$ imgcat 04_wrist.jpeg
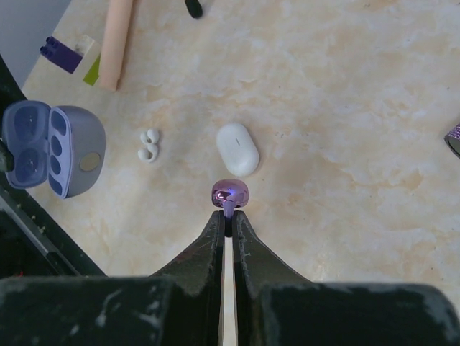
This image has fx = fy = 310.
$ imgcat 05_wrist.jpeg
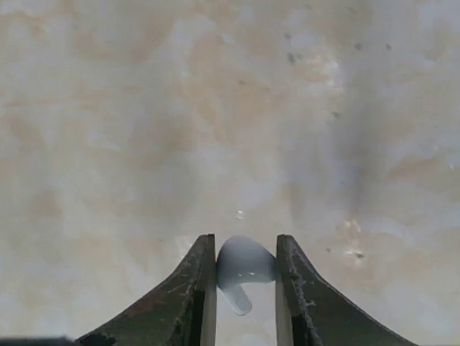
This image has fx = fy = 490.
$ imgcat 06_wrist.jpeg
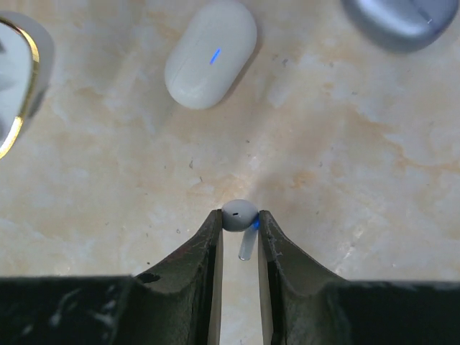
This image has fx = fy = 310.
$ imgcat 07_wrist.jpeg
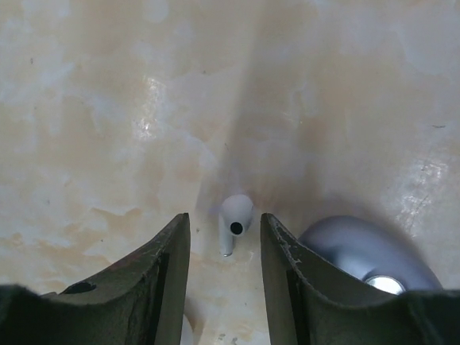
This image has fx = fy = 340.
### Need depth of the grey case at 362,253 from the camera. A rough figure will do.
The grey case at 362,253 sits about 13 cm away.

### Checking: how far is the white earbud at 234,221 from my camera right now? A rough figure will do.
Roughly 15 cm from the viewpoint.

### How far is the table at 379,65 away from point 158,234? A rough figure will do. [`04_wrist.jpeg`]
About 32 cm apart.

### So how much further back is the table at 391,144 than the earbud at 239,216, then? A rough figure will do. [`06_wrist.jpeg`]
4 cm more distance.

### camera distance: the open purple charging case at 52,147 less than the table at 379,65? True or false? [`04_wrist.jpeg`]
true

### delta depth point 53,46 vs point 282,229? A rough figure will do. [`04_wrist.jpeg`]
Point 53,46 is 13 cm farther back.

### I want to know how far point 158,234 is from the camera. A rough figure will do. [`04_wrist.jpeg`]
It's roughly 39 cm from the lens.

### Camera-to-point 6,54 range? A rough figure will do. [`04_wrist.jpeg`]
The camera is 62 cm from point 6,54.

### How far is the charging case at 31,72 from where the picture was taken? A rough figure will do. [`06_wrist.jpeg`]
It's roughly 11 cm from the lens.

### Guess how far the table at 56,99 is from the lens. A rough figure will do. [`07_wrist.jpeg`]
The camera is 17 cm from the table at 56,99.

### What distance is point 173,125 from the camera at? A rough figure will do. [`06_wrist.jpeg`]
21 cm from the camera.

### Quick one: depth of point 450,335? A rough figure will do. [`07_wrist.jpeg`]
Depth: 3 cm.

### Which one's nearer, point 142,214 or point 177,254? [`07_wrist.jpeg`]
Point 177,254 is nearer the lens.

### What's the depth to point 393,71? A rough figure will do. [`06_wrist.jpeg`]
I'd say 18 cm.

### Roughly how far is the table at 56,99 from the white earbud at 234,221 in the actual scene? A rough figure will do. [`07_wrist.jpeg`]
Somewhere around 11 cm.

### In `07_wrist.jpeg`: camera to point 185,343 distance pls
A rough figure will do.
17 cm or so.

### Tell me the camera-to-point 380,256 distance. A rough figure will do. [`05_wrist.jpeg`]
Depth: 19 cm.

